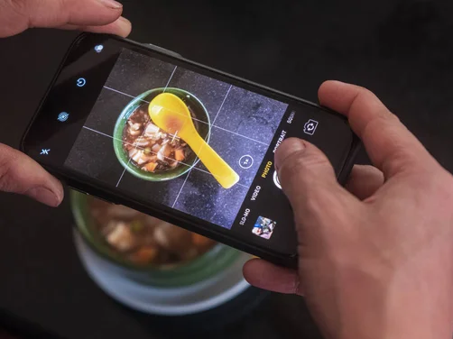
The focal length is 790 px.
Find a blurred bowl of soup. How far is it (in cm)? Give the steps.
Pixel: (148, 245)
Endpoints: (74, 216), (220, 270)
Apparent span = sqrt((220 - 74)^2 + (270 - 216)^2) = 156 px
Actual span: about 9.9 cm
Distance = focal length * actual span / apparent span = 790 * 9.9 / 156 = 50.1 cm
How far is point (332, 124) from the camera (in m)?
0.446
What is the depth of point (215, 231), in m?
0.439
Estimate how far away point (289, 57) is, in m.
0.557
